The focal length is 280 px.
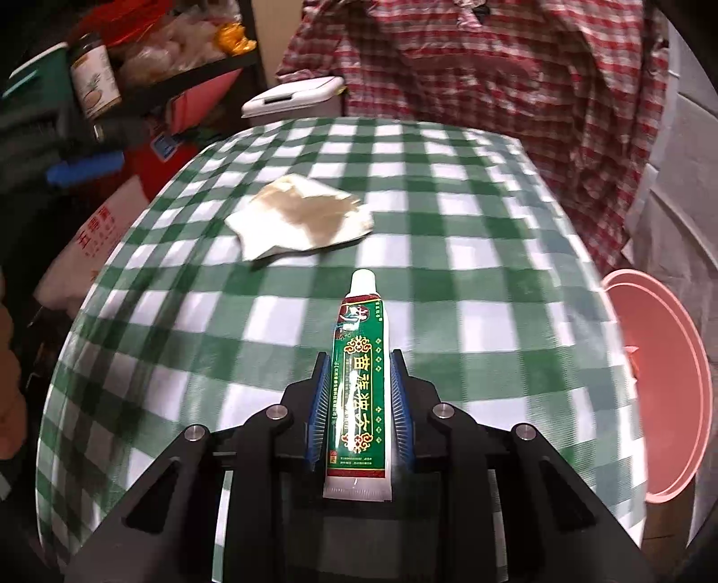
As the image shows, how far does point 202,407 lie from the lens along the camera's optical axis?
0.398ft

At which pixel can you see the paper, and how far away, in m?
(301,218), 0.183 m

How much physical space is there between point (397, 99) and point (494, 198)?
1.824ft

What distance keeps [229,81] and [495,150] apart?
0.63 meters

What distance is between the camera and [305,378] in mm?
132

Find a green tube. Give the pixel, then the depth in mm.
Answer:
(360, 395), 104 mm

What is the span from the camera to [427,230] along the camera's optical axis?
0.627 feet

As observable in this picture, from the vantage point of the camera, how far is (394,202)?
214 mm

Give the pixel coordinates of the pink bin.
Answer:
[660, 386]

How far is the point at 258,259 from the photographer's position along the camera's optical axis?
7.25 inches

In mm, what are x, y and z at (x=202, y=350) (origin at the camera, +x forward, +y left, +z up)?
(143, 93, -34)

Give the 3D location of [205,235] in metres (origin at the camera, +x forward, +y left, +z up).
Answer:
(0.210, 0.133, 0.051)

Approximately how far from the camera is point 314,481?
0.10 meters

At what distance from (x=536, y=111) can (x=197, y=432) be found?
645 mm

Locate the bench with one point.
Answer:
(471, 233)

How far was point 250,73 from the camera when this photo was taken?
1.718 ft

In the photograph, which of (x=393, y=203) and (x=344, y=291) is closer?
(x=344, y=291)

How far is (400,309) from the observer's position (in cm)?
15.3

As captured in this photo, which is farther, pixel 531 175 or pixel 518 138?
pixel 518 138

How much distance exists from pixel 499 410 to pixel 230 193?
0.29 metres

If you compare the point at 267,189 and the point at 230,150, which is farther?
the point at 230,150
